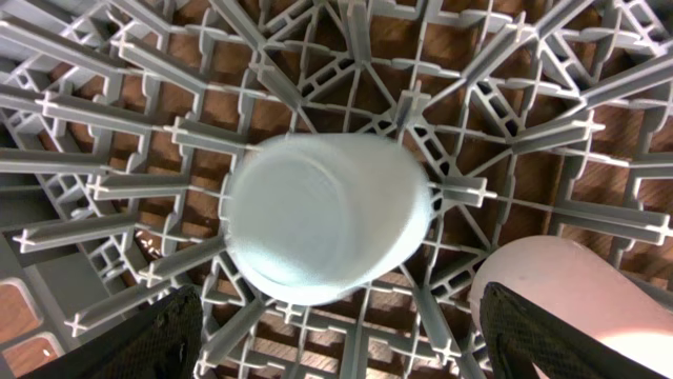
the point at [102, 266] range from camera:
0.264 m
the point at [638, 143] observed depth:
0.212 m
the point at [454, 237] z-depth:
0.234 m
the point at [411, 333] range from camera:
0.240 m
depth order the point at [478, 236] vs the point at [74, 90] - farther:
the point at [74, 90]
measured depth of the point at [273, 323]:
0.258 m
